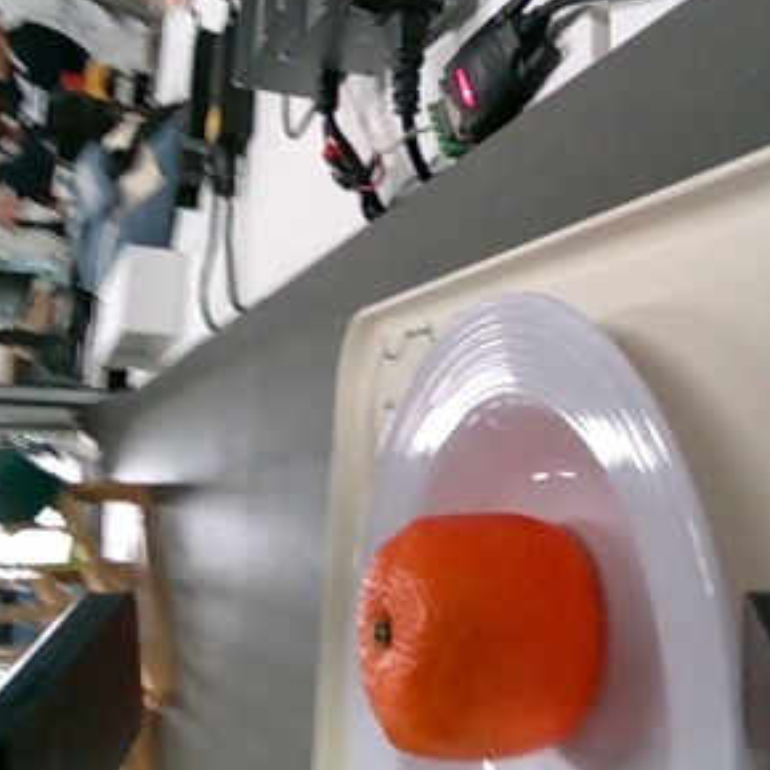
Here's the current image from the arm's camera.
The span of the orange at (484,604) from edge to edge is 6.7 centimeters.
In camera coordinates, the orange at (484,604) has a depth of 26.6 centimeters.
